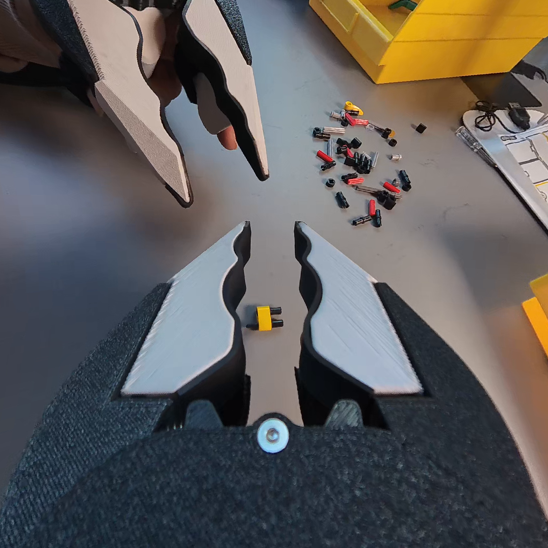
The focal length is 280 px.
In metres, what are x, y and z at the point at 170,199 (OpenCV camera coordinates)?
(-0.077, -0.057, 0.208)

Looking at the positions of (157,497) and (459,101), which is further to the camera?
(459,101)

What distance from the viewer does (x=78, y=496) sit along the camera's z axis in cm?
4.7

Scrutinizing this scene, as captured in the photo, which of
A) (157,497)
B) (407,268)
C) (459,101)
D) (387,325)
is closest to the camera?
(157,497)

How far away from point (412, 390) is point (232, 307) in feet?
0.17

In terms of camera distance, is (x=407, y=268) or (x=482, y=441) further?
(x=407, y=268)

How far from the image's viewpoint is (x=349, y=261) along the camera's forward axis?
105 mm

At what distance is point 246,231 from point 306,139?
0.18 metres

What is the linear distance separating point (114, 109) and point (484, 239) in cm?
29.8

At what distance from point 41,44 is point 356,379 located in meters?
0.26

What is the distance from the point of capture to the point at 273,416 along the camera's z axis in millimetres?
148

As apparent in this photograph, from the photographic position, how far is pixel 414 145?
0.29 m

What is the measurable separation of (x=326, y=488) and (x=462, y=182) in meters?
0.32

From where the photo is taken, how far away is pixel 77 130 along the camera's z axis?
8.53 inches

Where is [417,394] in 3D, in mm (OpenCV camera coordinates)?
(32, 27, 65)

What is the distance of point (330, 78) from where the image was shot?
31.3 centimetres

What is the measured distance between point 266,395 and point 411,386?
117 millimetres

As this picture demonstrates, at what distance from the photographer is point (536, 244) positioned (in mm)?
264

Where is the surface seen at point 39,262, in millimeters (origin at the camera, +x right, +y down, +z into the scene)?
(-142, -8, 173)

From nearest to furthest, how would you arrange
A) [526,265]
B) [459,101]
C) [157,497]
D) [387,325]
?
1. [157,497]
2. [387,325]
3. [526,265]
4. [459,101]

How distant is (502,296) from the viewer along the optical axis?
0.23 meters

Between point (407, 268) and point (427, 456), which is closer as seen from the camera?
point (427, 456)

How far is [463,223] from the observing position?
25.7 cm
